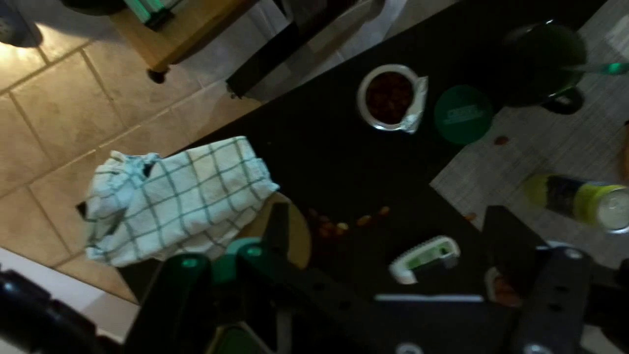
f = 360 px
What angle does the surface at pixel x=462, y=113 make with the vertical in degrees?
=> About 89°.
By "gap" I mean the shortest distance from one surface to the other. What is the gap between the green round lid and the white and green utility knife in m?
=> About 0.139 m.
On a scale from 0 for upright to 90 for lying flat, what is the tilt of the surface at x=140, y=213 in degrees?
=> About 60°.
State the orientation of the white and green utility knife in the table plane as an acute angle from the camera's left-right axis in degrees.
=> About 23°.
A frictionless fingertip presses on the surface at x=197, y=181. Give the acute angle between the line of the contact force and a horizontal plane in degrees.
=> About 69°.
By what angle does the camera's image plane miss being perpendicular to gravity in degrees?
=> About 8°.
